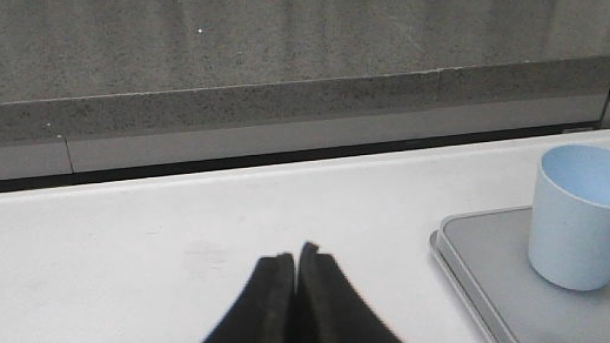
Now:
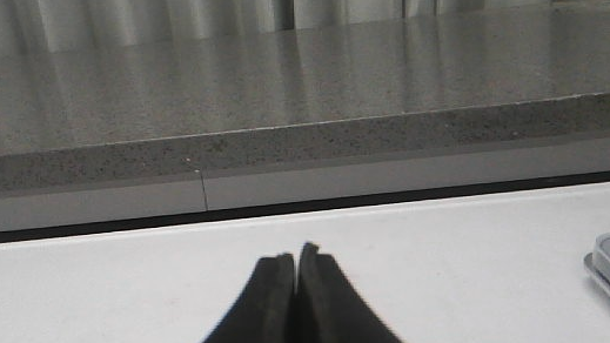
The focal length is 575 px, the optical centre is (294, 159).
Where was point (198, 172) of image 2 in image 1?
[60, 136]
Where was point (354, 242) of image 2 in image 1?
[226, 212]
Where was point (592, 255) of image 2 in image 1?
[437, 235]
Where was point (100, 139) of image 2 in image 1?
out of view
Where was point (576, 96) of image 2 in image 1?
[439, 70]
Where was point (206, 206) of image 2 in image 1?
[70, 167]
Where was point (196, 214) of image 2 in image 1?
[62, 176]
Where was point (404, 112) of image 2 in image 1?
[279, 80]
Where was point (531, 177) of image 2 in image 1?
[395, 140]
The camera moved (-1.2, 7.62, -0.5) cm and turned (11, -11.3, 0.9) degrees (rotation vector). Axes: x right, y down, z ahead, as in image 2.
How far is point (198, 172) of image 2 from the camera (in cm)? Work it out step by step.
Match in image 1: (60, 136)
Lens distortion: small
Without the rotation = (60, 136) rotated by (-11, 11.3, -0.9) degrees = (183, 248)
Parallax in y = 248 - 172 = 76 px
Pixels from centre = 248 - 159 = 89 px
Depth = (focal length * move down - pixels from centre * move ahead) / parallax = (575 * 7.62 - 89 * (-0.5)) / 76 = (4381.5 - (-44.5)) / 76 = 4426 / 76 = 58.2 cm
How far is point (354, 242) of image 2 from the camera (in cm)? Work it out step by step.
Match in image 1: (226, 212)
Lens distortion: small
Without the rotation = (226, 212) rotated by (-11, 11.3, -0.9) degrees = (342, 327)
Parallax in y = 327 - 242 = 85 px
Pixels from centre = 327 - 159 = 168 px
Depth = (focal length * move down - pixels from centre * move ahead) / parallax = (575 * 7.62 - 168 * (-0.5)) / 85 = (4381.5 - (-84)) / 85 = 4465.5 / 85 = 52.5 cm
